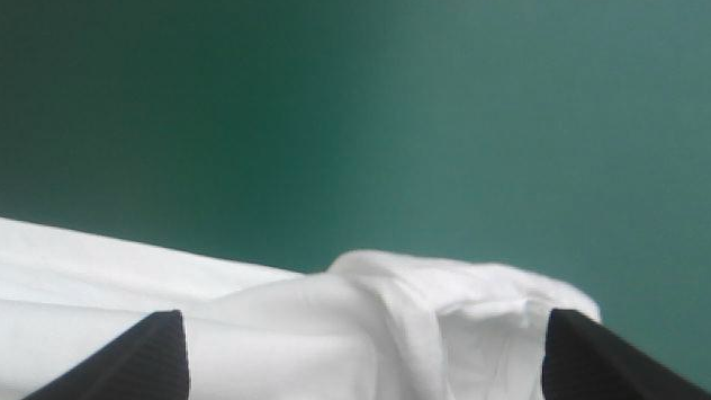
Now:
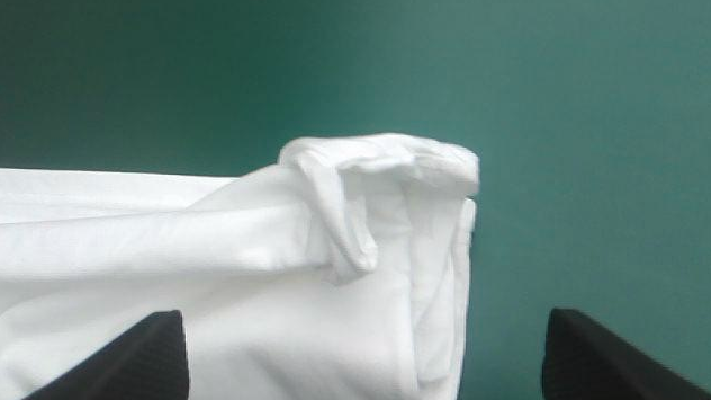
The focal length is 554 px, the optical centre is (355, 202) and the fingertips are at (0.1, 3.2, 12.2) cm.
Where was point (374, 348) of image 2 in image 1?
out of view
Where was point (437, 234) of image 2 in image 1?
[512, 386]
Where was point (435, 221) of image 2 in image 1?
[511, 367]
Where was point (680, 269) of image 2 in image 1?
out of view
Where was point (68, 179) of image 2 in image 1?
[50, 239]
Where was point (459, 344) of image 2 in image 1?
out of view
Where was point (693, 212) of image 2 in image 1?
out of view
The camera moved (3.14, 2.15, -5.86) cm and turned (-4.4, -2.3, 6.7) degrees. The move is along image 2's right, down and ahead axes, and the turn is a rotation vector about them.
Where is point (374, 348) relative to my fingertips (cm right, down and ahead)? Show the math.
Same point in image 1: out of view, so can't triangulate
Depth by eye ≈ 22.7 cm
Right of the camera = (x − centre x) × depth ÷ focal length = (374 − 355) × 22.7 ÷ 554 = 0.8 cm
Down from the camera = (y − centre y) × depth ÷ focal length = (348 − 202) × 22.7 ÷ 554 = 6.0 cm
From the fingertips = (right, down, depth) − fingertips = (0.8, 6.0, 22.7) − (0.1, 3.2, 12.2) = (0.7, 2.8, 10.5) cm
Between the fingers? no
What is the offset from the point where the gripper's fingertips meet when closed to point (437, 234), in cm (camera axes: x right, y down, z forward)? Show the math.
Same point in image 1: (512, 386)
Lens distortion: small
Without the rotation = (512, 386) rotated by (4.4, 2.3, -6.7) degrees = (551, 321)
Shift in x = 551 − 437 = 114 px
Pixels from centre = 551 − 355 = 196 px
Depth = (focal length × move right − pixels from centre × move ahead) ÷ shift = (554 × 3.14 − 196 × (-5.86)) ÷ 114 = (1739.56 − (-1148.56)) ÷ 114 = 2888.12 ÷ 114 = 25.3 cm
Right of the camera = (x − centre x) × depth ÷ focal length = (437 − 355) × 25.3 ÷ 554 = 3.7 cm
Down from the camera = (y − centre y) × depth ÷ focal length = (234 − 202) × 25.3 ÷ 554 = 1.5 cm
From the fingertips = (right, down, depth) − fingertips = (3.7, 1.5, 25.3) − (0.1, 3.2, 12.2) = (3.6, -1.7, 13.1) cm
Between the fingers? no
